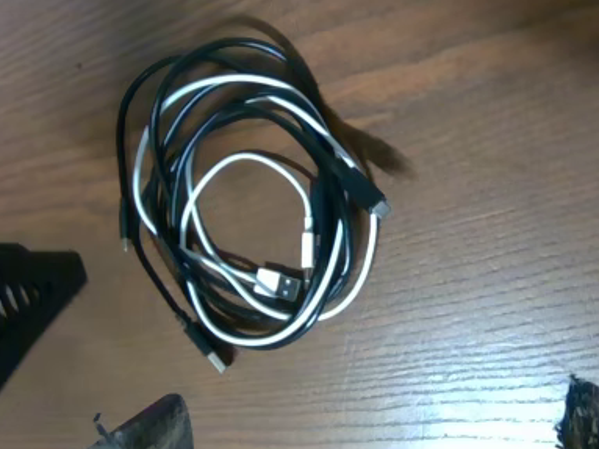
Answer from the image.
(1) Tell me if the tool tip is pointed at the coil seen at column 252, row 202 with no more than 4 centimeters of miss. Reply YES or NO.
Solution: NO
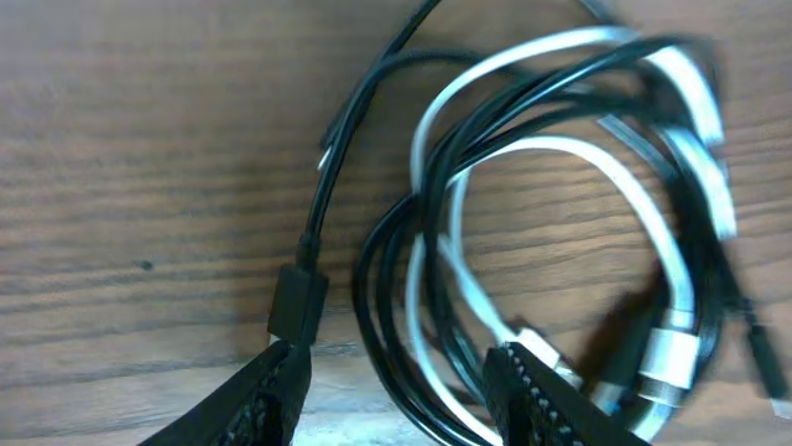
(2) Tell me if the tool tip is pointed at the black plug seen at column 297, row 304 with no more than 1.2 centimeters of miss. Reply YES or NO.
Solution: NO
